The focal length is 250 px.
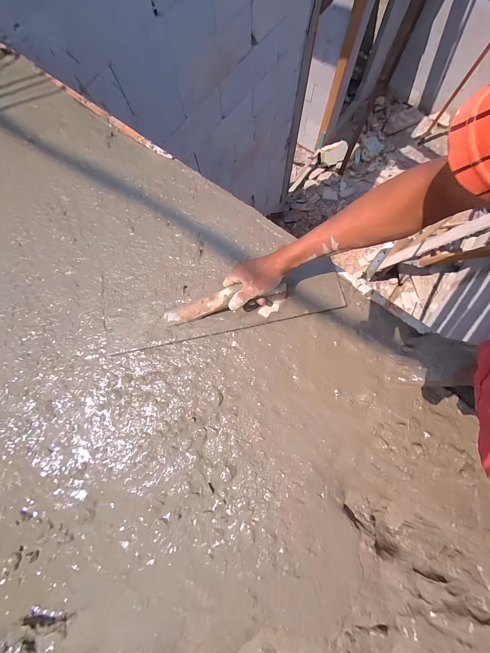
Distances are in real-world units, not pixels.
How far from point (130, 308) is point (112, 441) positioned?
263mm

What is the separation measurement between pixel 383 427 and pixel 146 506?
1.552 ft

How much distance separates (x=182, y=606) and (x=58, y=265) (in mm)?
702

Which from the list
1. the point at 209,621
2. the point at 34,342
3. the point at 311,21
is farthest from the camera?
the point at 311,21

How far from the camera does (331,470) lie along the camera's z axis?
478 millimetres

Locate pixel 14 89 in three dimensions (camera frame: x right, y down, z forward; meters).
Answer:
(-0.606, -0.621, 0.660)

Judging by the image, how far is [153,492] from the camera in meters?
0.472

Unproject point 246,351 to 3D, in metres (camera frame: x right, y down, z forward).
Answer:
(0.003, 0.051, 0.514)

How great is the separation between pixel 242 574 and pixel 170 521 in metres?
0.154

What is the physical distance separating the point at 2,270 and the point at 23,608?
0.652 m

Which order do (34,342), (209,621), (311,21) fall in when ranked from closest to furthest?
(209,621) → (34,342) → (311,21)

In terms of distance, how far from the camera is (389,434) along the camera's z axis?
48.3 centimetres

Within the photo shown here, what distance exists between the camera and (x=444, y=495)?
47.8 centimetres

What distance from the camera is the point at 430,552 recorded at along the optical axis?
1.580 feet

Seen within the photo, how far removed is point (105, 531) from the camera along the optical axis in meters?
0.464

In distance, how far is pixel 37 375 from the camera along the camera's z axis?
51.3cm

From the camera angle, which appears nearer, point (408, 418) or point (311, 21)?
point (408, 418)

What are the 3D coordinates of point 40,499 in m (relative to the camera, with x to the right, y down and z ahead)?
(-0.382, 0.323, 0.470)

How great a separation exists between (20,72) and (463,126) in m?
1.035

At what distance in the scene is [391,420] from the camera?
48.5cm

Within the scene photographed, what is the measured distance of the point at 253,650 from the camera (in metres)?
0.450

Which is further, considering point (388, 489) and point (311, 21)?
point (311, 21)

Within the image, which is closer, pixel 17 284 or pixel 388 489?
pixel 388 489
